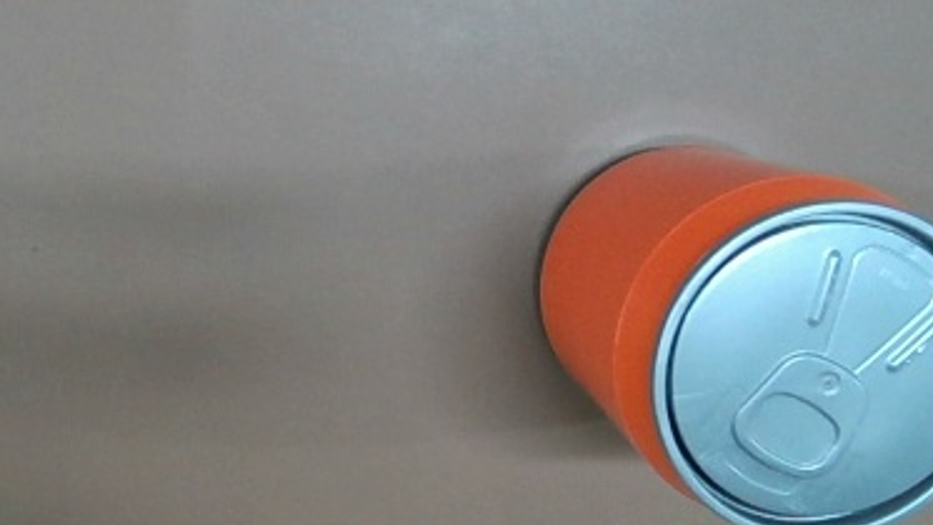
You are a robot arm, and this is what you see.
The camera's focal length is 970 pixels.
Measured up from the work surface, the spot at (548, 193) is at 0.0cm.
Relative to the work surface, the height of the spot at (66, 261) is 0.0cm.
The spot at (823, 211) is 19.9cm above the work surface.
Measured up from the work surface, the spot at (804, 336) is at 20.2cm.
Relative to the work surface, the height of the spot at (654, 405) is 19.8cm.
